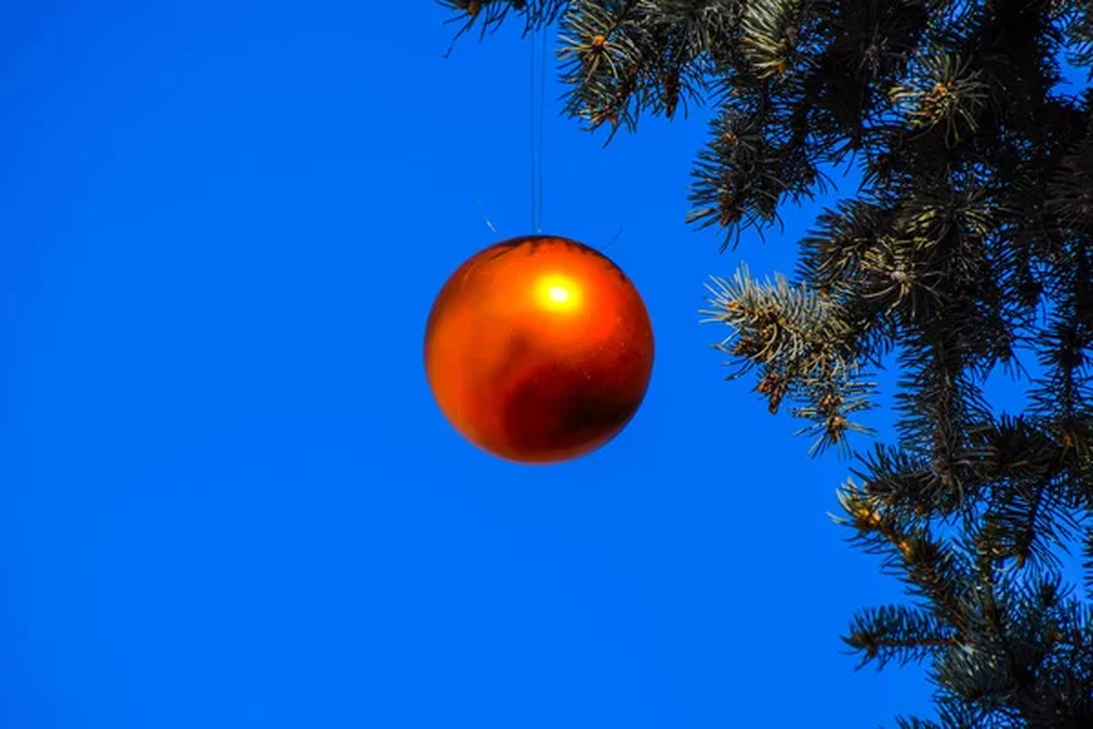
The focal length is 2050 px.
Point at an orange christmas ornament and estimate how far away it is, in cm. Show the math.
Position in the image: (538, 349)
Endpoints: (425, 332), (651, 367)
Span in pixels = sqrt((651 - 425)^2 + (367 - 332)^2) = 229 px
Real span ≈ 12.0 cm
Depth = focal length * real span / span in pixels = 2050 * 12.0 / 229 = 107.4 cm
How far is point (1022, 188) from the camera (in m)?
1.099
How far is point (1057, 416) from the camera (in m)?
1.101
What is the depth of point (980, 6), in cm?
112.5
